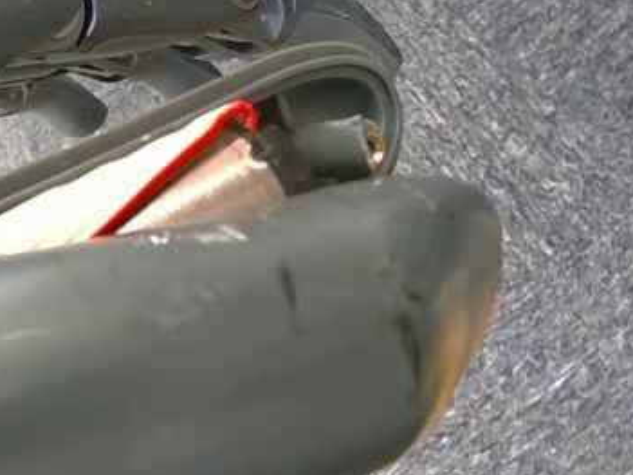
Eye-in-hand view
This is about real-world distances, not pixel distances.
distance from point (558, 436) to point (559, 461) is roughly 1.7 cm
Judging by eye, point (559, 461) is 57.5 cm from the camera.
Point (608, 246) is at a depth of 60.8 cm.
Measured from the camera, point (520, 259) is 63.3 cm away.
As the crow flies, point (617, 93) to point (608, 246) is 12.3 cm.
